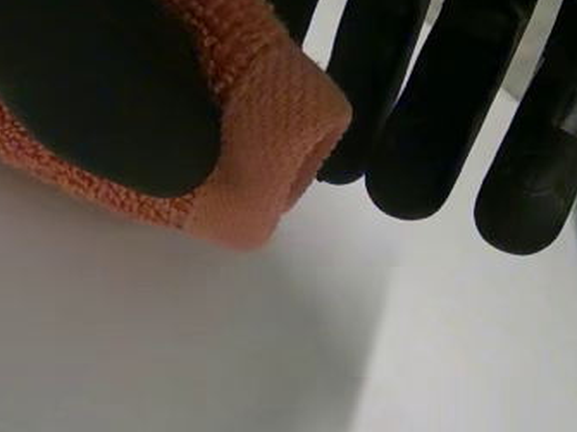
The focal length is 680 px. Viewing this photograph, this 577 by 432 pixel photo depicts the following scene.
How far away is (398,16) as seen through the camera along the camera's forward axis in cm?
13.7

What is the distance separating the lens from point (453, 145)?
0.415 ft

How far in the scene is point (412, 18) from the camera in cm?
13.9

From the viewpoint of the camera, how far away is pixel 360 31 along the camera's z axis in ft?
0.456

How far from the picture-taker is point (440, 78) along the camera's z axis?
126 mm

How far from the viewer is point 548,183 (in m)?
0.113
